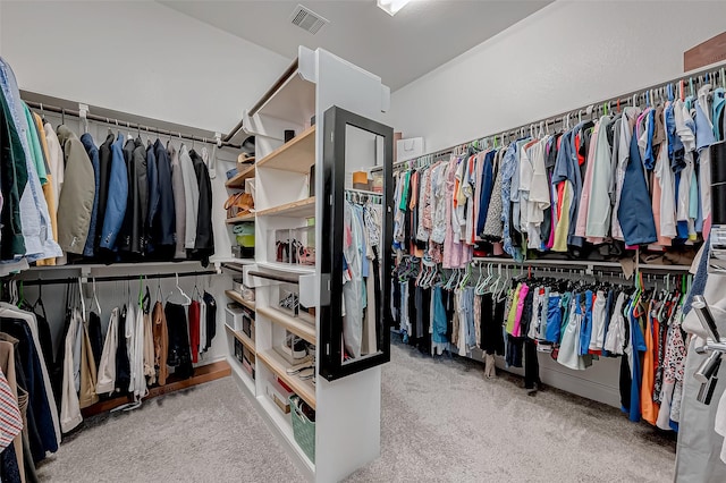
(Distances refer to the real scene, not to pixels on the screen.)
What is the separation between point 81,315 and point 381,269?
2034mm

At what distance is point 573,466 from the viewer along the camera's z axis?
5.19 ft

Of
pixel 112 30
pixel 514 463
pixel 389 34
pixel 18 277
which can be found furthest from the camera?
pixel 389 34

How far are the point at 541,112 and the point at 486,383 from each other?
7.56 feet

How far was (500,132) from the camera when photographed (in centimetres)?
242

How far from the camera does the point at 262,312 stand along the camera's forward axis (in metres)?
2.03

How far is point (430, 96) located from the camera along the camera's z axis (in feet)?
11.4

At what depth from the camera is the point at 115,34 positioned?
7.66 feet

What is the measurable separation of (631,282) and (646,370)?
25.2 inches

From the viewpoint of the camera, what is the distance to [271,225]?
2.21 metres

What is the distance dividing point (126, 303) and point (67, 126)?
53.3 inches

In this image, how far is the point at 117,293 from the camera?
7.75ft

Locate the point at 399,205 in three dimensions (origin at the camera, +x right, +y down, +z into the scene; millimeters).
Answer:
(358, -347, 2973)

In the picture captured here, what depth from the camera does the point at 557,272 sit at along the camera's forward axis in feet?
8.05

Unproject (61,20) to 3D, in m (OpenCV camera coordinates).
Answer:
(-2.12, -1.55, 2.15)

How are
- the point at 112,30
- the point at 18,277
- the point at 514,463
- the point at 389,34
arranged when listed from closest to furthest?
the point at 514,463, the point at 18,277, the point at 112,30, the point at 389,34

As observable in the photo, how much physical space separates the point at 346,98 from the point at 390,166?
15.6 inches

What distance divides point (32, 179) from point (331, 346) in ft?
4.48

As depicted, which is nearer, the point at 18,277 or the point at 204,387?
the point at 18,277

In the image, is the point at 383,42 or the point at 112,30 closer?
the point at 112,30

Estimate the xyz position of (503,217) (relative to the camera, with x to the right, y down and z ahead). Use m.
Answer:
(0.99, -0.17, 2.17)

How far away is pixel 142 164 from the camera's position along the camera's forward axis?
214 cm

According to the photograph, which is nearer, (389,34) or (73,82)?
(73,82)
